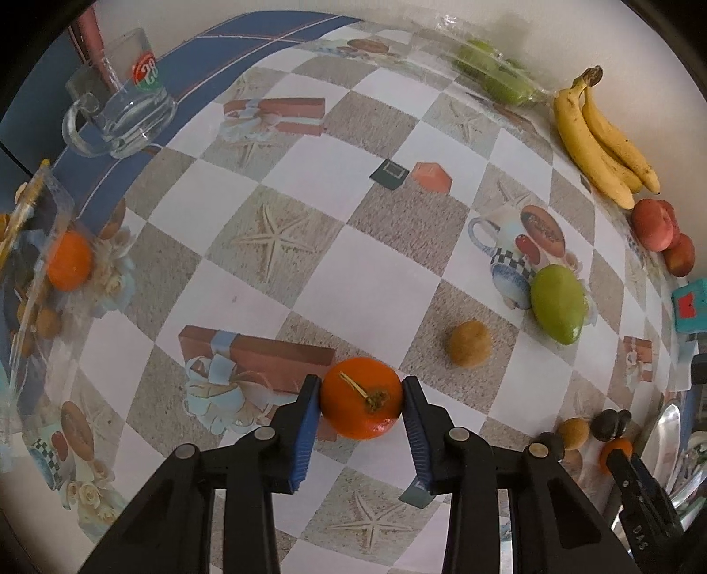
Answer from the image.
In camera coordinates, the tangerine located at (361, 397) has a depth of 9.9 cm.
Taking depth into account, the spot at pixel (571, 307) and the checked tablecloth located at (335, 282) are 14.7 cm apart.
The picture puts the checked tablecloth located at (335, 282) at a depth of 15.0 cm.
The z-distance from the camera to the spot at pixel (370, 116) is 17.6 cm.
The actual distance between the spot at pixel (370, 116) and the tangerine located at (361, 397) is close to 20.3 cm.
